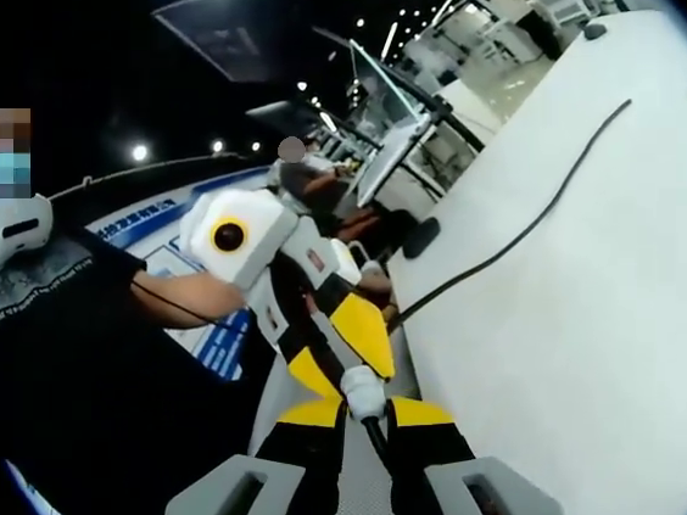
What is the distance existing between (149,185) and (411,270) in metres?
2.760

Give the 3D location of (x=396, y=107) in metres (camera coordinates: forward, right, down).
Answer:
(0.559, 0.127, -0.379)

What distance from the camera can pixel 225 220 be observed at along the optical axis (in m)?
0.157

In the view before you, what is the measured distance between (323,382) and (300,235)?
0.342 feet

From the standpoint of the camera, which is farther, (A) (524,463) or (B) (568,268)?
(B) (568,268)

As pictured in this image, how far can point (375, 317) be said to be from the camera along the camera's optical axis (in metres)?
0.132

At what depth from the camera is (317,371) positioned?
135mm

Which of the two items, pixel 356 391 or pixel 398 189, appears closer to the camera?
pixel 356 391

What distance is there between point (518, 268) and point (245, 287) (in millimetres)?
286

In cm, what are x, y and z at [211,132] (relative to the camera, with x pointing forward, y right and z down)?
(279.3, -175.4, -168.0)

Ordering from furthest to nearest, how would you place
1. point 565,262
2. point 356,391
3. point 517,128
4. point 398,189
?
1. point 398,189
2. point 517,128
3. point 565,262
4. point 356,391

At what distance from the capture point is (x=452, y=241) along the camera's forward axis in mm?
415

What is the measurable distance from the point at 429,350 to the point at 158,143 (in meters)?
3.057

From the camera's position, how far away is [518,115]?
1.419 feet

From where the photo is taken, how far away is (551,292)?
190mm

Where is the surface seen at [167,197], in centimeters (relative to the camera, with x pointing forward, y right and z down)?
(210.0, -176.8, -62.7)

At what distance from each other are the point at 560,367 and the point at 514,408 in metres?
0.054

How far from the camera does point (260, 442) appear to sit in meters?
0.220

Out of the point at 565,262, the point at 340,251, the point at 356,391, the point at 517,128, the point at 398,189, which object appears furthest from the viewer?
the point at 398,189

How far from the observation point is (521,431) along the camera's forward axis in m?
0.133

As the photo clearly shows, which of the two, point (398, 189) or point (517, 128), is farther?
point (398, 189)

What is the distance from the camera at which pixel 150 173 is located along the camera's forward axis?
6.550 feet

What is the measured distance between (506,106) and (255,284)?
3.325 metres
